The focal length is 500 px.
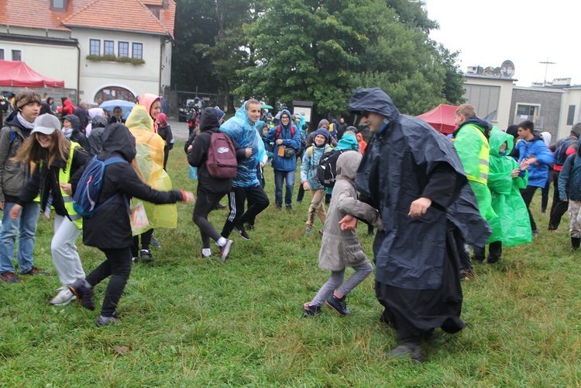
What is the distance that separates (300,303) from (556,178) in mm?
8063

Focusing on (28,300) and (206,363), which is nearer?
(206,363)

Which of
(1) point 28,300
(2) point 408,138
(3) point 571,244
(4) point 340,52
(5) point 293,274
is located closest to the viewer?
(2) point 408,138

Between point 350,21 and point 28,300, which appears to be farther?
point 350,21

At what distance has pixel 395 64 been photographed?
3300cm

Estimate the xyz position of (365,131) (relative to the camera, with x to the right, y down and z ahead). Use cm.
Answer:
(362, -302, 2442)

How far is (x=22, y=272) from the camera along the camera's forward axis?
5617 mm

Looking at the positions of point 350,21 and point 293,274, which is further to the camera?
point 350,21

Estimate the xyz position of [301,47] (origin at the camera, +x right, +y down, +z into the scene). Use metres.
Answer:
(0.75, -9.69, 33.47)

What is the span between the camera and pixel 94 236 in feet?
13.6

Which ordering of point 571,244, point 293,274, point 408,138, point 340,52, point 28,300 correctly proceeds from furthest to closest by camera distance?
1. point 340,52
2. point 571,244
3. point 293,274
4. point 28,300
5. point 408,138

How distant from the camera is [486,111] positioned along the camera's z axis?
44406 mm

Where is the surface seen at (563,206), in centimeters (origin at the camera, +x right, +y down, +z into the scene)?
(476, 21, 880)

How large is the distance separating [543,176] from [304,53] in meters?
26.0

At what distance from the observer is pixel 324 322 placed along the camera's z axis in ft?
14.8

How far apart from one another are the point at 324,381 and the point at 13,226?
12.6 feet

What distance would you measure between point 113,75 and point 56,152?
3260 cm

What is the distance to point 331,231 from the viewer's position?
452cm

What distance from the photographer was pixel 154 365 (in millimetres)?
3717

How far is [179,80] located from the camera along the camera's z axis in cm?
5116

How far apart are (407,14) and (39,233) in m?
37.5

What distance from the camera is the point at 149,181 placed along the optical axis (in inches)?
224

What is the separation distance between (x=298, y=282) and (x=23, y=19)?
124 ft
